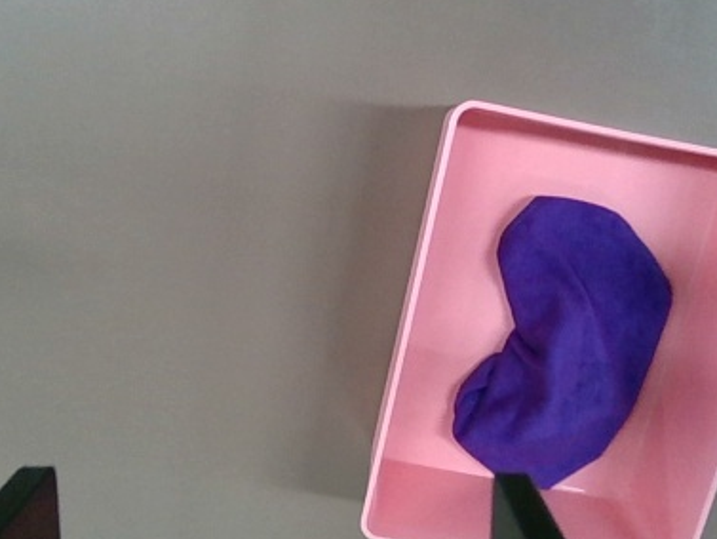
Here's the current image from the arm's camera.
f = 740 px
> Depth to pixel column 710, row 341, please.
Pixel column 710, row 341 has a depth from the camera of 0.560 meters.
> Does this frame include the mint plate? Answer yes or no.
No
